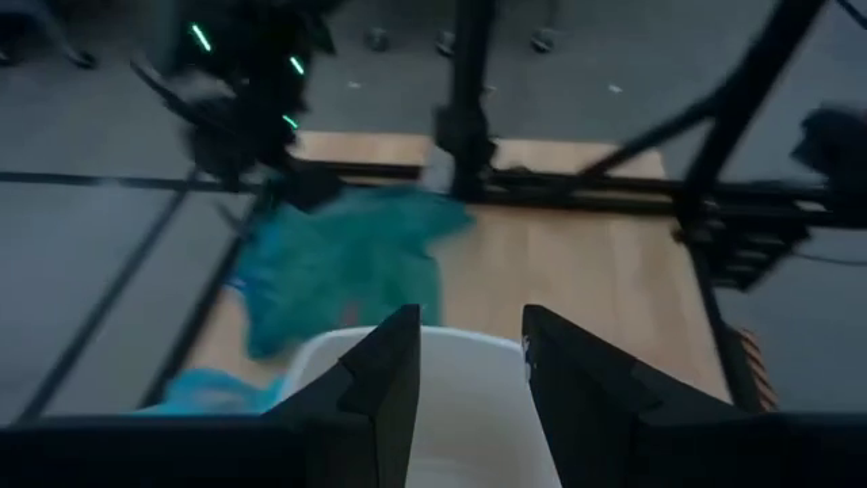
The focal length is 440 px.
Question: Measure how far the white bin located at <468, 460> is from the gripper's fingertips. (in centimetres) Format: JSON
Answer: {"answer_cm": 40.8}

